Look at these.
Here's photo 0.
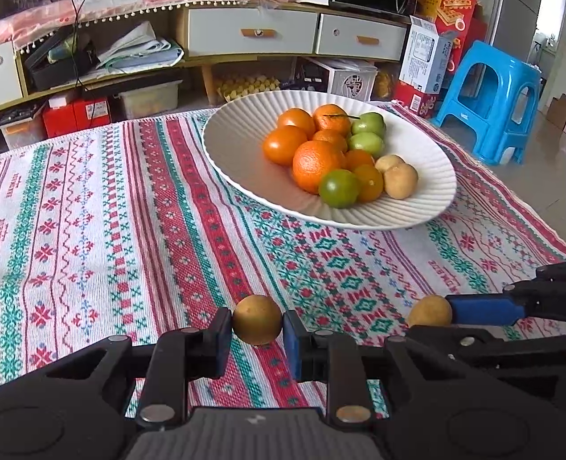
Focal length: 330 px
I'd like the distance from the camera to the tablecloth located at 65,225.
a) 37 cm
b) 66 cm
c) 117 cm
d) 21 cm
d) 21 cm
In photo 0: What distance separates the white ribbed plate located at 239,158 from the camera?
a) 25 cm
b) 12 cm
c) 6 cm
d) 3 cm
a) 25 cm
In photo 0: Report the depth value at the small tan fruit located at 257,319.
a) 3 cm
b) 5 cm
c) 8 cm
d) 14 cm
d) 14 cm
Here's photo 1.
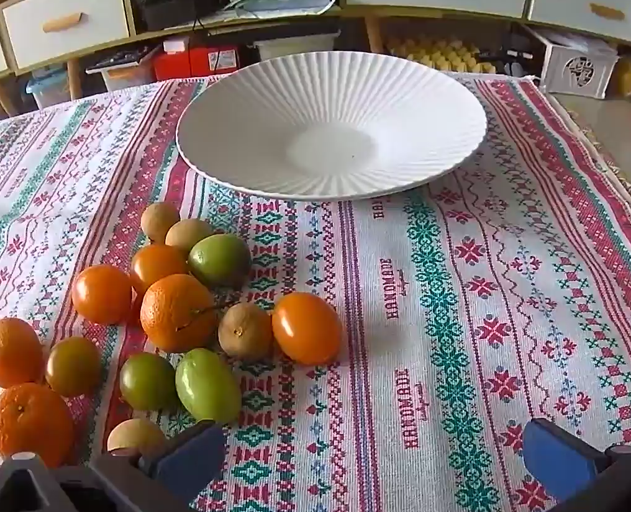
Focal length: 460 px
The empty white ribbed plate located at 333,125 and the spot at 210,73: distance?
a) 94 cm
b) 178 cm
a) 94 cm
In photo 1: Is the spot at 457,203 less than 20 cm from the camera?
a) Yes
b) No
b) No
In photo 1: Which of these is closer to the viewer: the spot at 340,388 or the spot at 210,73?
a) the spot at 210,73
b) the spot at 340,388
b) the spot at 340,388
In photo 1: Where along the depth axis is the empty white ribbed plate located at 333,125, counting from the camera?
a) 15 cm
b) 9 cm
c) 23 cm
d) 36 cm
d) 36 cm
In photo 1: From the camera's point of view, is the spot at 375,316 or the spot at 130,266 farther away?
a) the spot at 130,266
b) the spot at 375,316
a) the spot at 130,266
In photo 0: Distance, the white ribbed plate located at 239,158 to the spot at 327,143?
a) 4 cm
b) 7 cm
b) 7 cm
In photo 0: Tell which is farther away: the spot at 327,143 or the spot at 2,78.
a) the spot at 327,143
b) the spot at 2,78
b) the spot at 2,78
